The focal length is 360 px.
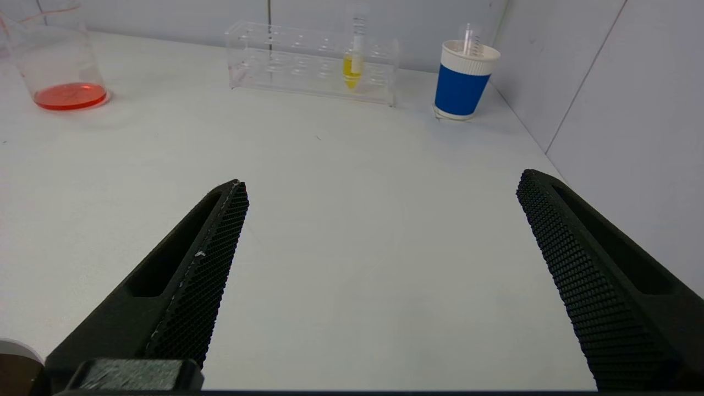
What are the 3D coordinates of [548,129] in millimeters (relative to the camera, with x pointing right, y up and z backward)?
(253, 95, -466)

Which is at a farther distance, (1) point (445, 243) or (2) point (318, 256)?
(1) point (445, 243)

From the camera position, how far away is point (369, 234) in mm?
311

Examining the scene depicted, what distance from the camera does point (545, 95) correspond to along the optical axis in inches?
18.85

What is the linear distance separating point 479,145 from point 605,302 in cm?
40.9

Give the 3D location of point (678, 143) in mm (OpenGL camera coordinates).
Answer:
(256, 46, -281)

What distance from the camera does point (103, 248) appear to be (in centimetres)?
26.5

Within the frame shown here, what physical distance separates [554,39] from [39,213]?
0.593 meters

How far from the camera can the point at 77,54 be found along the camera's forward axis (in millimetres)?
393

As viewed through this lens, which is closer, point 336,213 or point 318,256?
point 318,256

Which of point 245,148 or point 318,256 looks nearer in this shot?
point 318,256

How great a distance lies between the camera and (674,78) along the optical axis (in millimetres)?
291

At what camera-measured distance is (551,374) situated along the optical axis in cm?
22.7

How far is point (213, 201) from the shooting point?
0.375 feet

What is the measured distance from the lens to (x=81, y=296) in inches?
9.16

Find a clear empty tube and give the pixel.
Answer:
[469,39]

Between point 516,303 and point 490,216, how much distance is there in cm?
10.1

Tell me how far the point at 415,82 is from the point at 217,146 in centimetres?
36.8
